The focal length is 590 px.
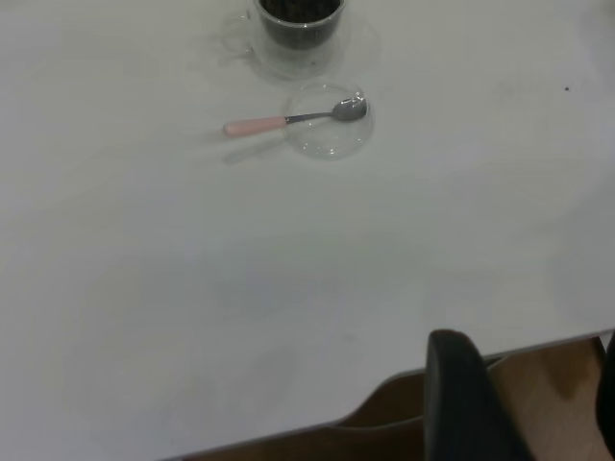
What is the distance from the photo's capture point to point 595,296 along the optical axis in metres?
0.493

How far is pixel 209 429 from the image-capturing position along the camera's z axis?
17.41 inches

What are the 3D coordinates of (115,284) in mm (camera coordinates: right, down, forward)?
(-164, 39, 489)

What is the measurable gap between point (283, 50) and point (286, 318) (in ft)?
0.858

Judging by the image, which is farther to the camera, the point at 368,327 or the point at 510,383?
the point at 510,383

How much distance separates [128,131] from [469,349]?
498 millimetres

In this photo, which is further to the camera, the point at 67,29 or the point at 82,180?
the point at 67,29

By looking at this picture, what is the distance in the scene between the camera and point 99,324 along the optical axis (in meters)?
0.474

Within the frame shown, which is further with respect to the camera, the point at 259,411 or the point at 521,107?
the point at 521,107

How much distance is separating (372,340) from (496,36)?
0.349 meters

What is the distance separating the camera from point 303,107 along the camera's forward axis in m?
0.566

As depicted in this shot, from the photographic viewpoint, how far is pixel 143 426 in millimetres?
442

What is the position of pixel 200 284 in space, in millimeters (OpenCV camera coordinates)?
(-95, 40, 491)

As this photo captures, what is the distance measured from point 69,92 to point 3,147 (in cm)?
8.0

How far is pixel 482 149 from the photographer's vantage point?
1.811 feet

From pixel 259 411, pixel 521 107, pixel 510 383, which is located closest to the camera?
pixel 259 411

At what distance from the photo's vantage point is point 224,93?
573 mm

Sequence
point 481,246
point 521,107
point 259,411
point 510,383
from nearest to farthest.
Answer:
point 259,411, point 481,246, point 521,107, point 510,383

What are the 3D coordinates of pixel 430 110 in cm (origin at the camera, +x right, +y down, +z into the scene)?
(11.2, -12.2, 56.9)

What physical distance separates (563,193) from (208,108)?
338 mm

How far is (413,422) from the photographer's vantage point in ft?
3.779

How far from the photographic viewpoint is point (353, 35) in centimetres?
60.8

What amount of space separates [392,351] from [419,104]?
24.7cm
